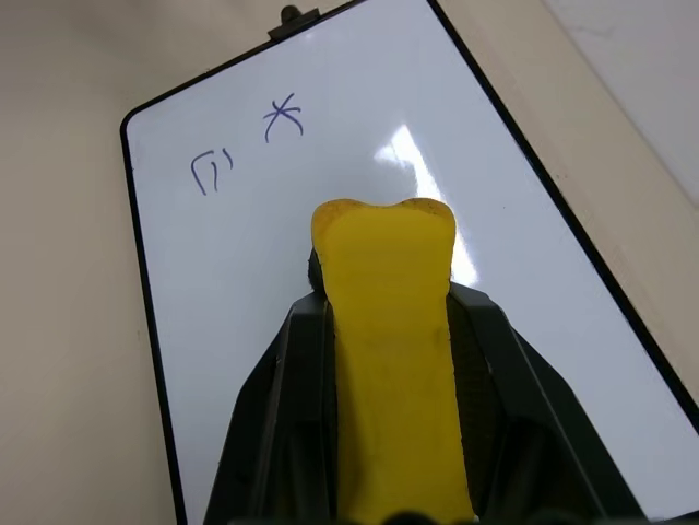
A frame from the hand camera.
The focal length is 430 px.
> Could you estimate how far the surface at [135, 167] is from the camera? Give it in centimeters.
24.4 centimeters
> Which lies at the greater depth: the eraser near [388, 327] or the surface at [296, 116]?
the surface at [296, 116]
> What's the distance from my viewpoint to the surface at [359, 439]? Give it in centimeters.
8.0 centimeters
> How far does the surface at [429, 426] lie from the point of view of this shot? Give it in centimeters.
8.0 centimeters
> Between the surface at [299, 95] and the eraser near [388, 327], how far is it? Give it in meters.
0.184 meters
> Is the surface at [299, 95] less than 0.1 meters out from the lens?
no
